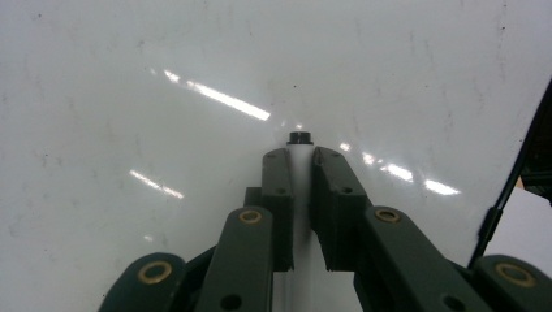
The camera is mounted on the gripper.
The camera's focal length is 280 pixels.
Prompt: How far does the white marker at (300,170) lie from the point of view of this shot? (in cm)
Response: 9.2 cm

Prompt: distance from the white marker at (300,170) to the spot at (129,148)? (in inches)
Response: 2.9 in

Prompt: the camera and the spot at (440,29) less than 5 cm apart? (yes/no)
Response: no

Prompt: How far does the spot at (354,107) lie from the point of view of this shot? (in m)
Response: 0.112 m

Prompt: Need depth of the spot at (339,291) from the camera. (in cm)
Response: 9.4 cm

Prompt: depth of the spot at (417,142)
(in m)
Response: 0.110 m

